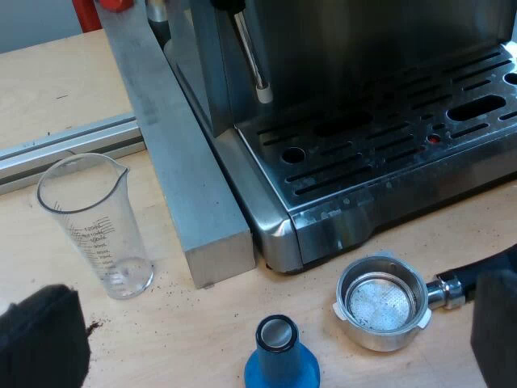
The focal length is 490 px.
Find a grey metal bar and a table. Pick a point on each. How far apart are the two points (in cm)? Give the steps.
Grey metal bar: at (182, 177), depth ≈ 40.1 cm
Table: at (202, 324), depth ≈ 36.8 cm
Offset across the image ≈ 11.4 cm
Depth offset = 40.1 - 36.8 = 3.3 cm
Total distance = √(offset across the image² + depth offset²) = √(11.4² + 3.3²) = 11.9 cm
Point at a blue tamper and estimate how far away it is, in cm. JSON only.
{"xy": [281, 360], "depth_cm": 28.4}
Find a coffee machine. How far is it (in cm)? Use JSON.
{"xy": [363, 162], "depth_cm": 39.1}
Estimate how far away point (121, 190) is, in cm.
31.8
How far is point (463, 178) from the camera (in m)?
0.395
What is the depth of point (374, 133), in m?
0.413
